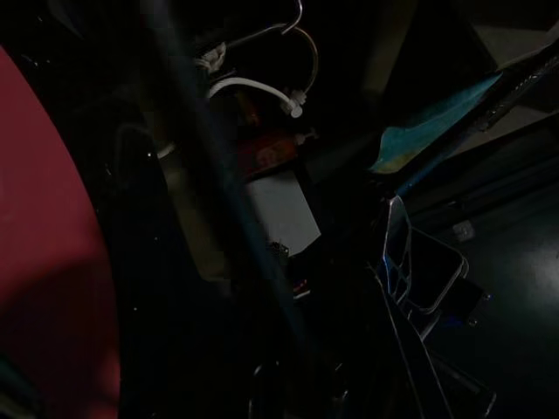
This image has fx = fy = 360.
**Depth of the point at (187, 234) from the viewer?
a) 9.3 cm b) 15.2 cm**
b)

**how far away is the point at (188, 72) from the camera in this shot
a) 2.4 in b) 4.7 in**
a)

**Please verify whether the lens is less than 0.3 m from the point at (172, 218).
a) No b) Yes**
b)

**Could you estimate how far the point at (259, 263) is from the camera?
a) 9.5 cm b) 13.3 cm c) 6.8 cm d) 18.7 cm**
c)

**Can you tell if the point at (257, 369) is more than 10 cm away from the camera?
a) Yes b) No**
b)

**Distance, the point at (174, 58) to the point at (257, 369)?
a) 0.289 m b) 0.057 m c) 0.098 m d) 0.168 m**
b)

